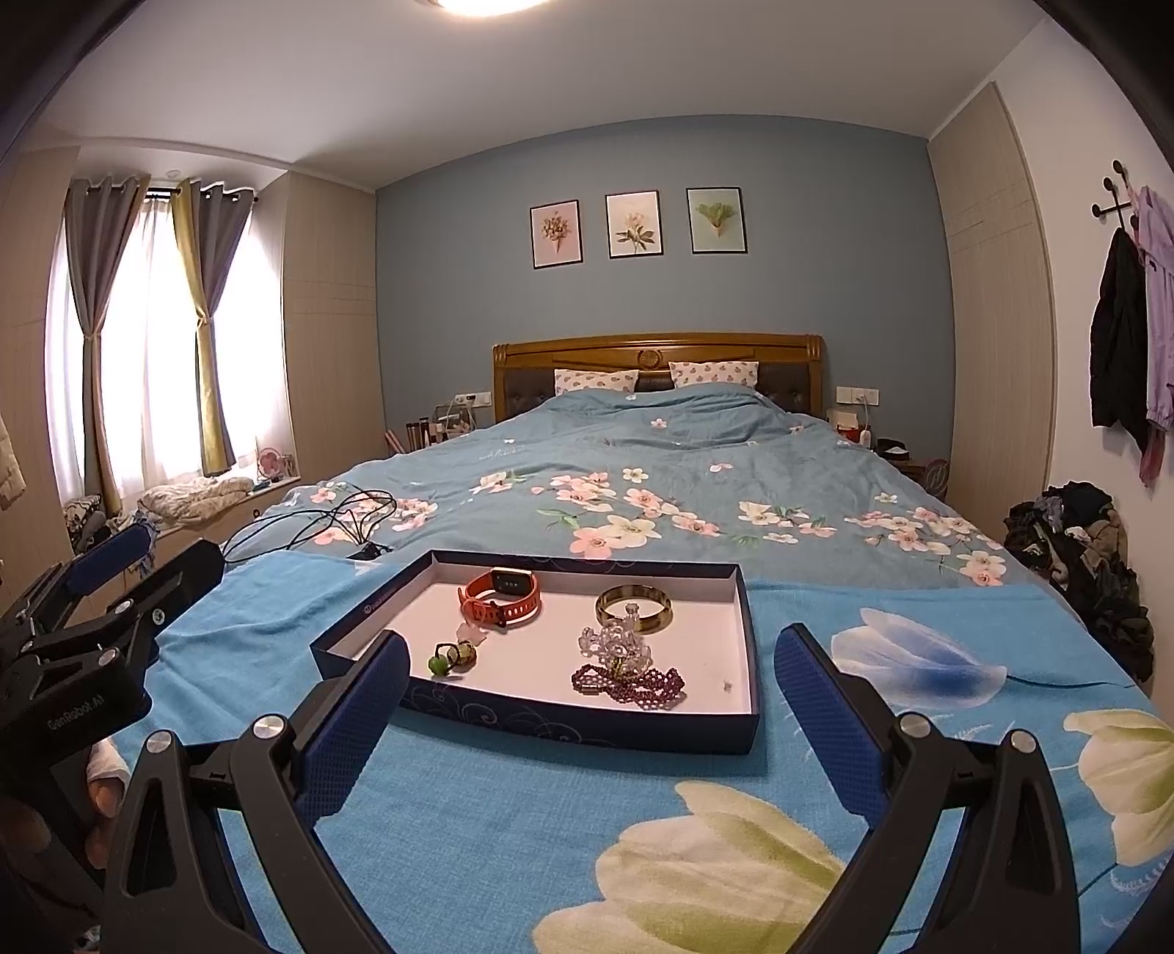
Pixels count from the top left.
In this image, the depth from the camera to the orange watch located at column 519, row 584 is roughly 39.3cm.
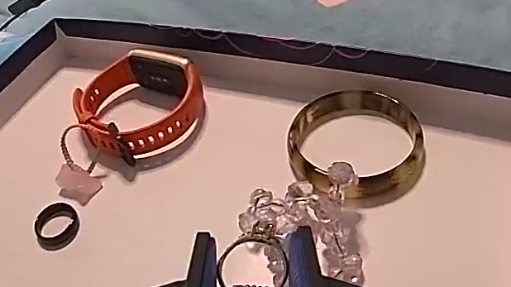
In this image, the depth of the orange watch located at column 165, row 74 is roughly 26.7cm.
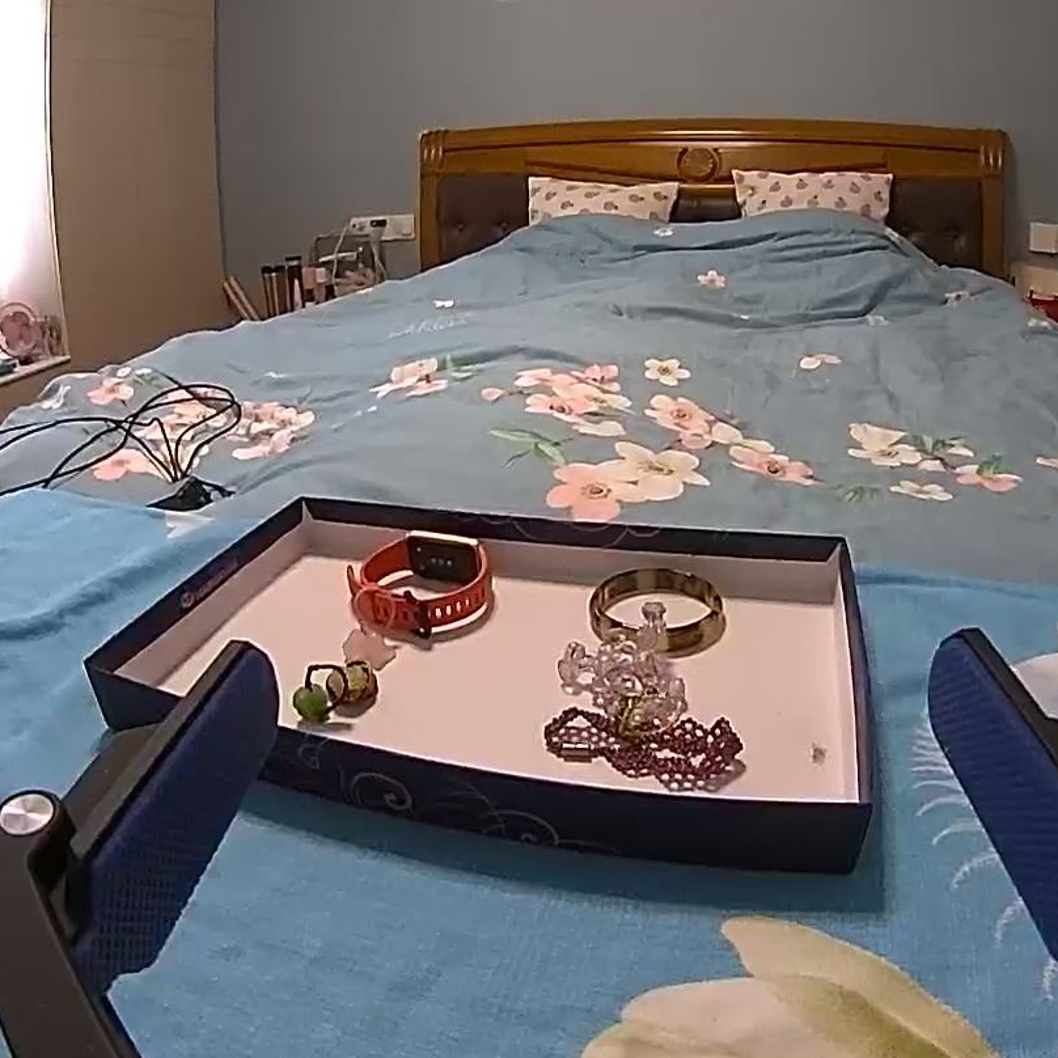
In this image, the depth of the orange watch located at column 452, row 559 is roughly 39.5cm.
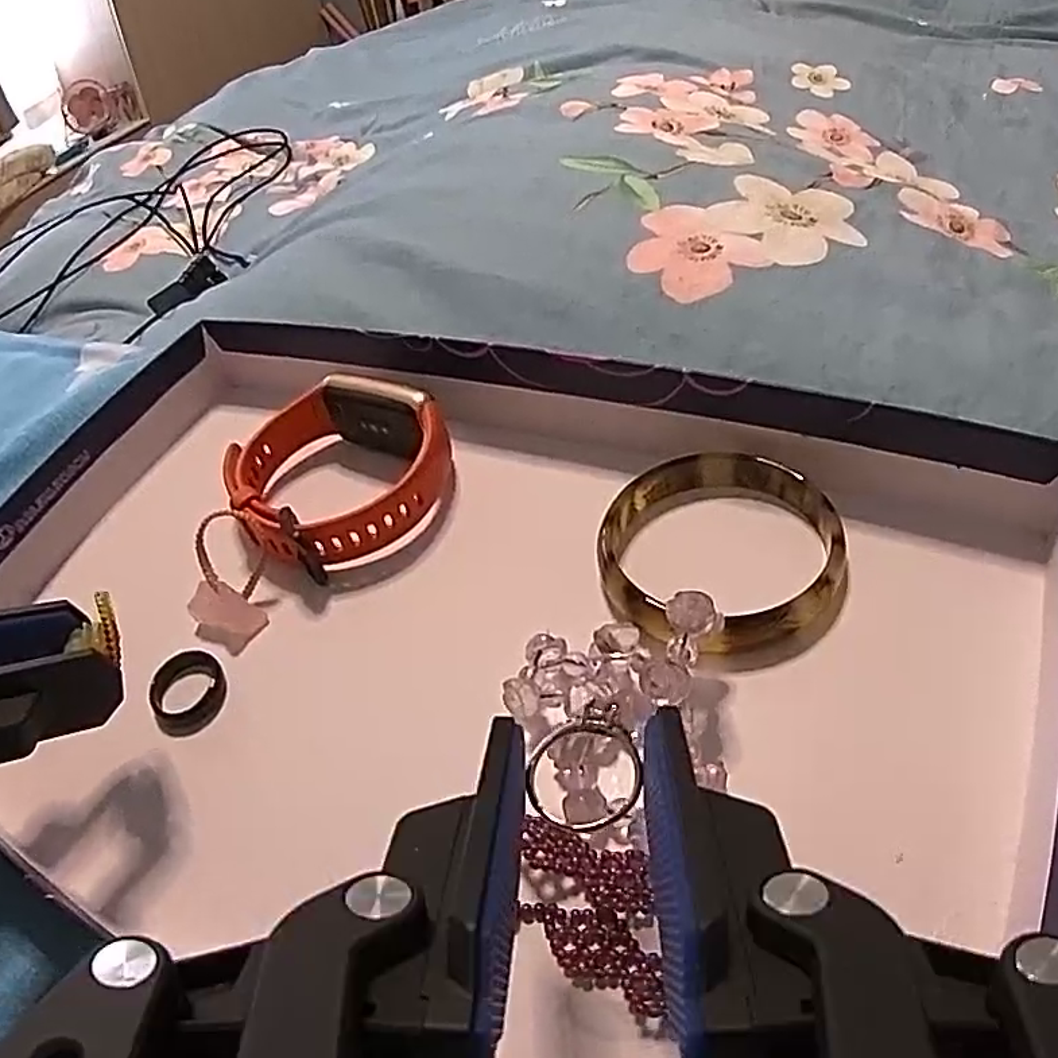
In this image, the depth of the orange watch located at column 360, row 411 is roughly 24.2cm.
